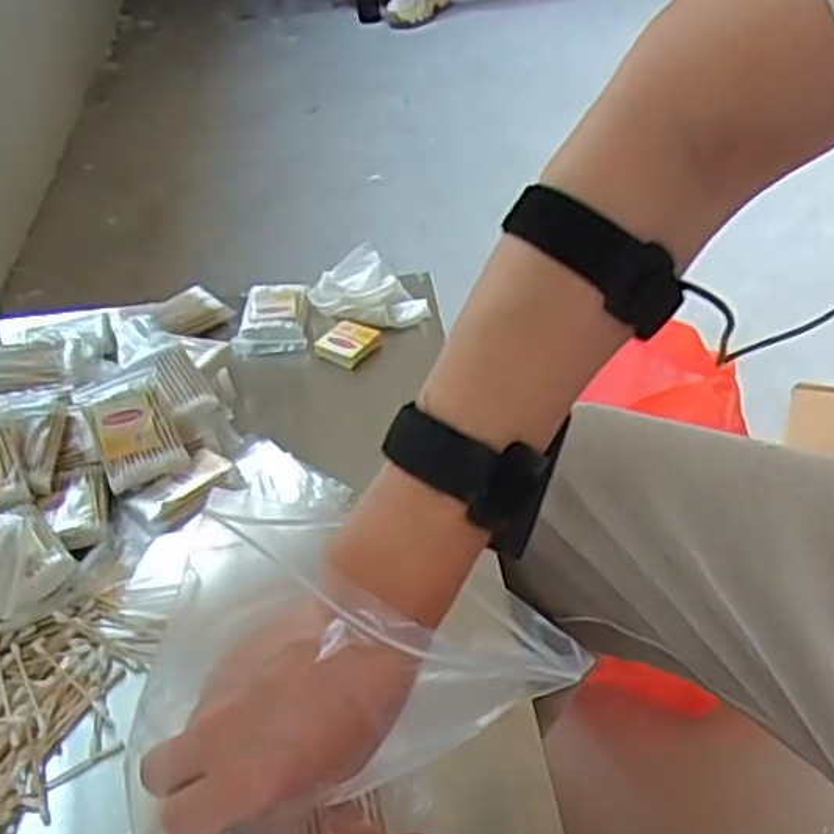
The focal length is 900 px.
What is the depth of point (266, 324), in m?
0.775
